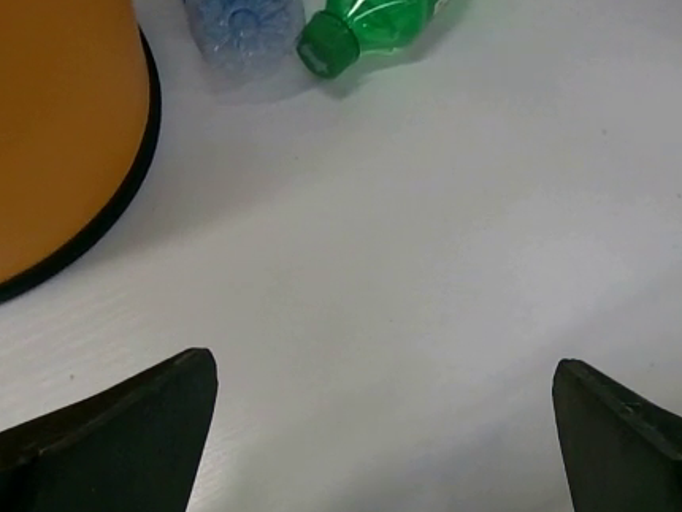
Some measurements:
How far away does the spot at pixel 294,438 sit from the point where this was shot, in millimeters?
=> 289 mm
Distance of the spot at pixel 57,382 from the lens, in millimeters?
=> 286 mm
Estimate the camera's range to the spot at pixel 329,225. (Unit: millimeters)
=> 333 mm
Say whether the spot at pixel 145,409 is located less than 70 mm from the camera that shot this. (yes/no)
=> no
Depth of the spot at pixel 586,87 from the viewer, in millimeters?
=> 398 mm
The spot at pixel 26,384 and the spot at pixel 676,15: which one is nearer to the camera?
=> the spot at pixel 26,384
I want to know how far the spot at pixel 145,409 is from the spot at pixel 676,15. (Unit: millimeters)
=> 473 mm
